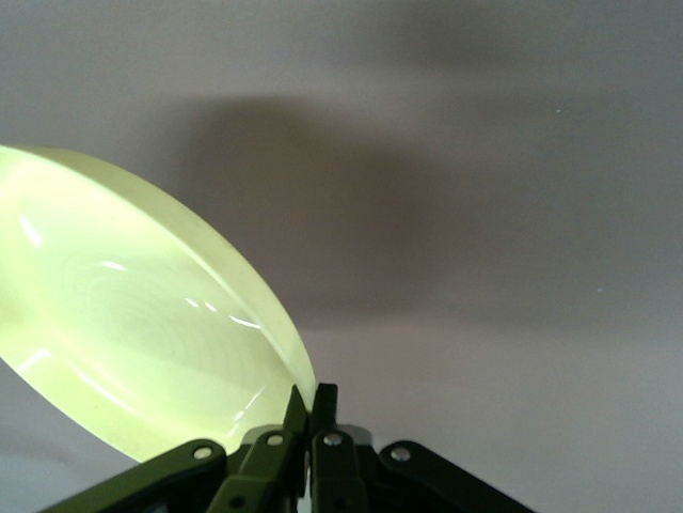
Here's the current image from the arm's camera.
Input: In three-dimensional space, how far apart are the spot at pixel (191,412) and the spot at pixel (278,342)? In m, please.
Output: Approximately 0.107 metres.
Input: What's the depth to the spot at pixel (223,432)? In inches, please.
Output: Approximately 7.9 inches.
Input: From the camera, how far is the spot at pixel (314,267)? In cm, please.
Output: Approximately 32.0 centimetres.
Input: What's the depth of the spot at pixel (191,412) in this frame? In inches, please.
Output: Approximately 8.0 inches.
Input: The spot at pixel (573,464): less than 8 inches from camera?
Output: No.
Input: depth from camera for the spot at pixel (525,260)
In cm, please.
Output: Approximately 28.6 centimetres.
